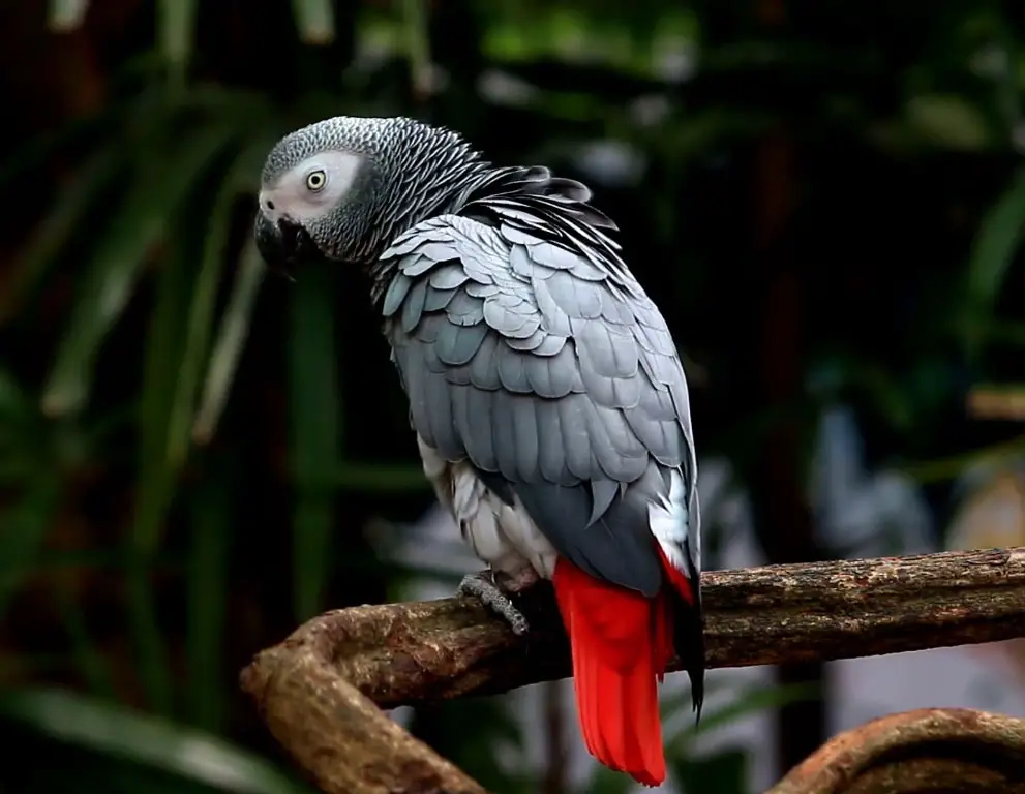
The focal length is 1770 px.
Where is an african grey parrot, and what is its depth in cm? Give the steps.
Position in the image: (524, 391)
Edge pixels: (374, 122), (695, 706)
Span in the image = sqrt((695 - 374)**2 + (706 - 122)**2) = 666 px
Actual span ~ 29.0 cm
Depth = focal length * actual span / span in the image = 1770 * 29.0 / 666 = 77.1 cm
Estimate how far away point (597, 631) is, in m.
0.716
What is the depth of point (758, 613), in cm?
73.7
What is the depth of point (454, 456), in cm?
78.1
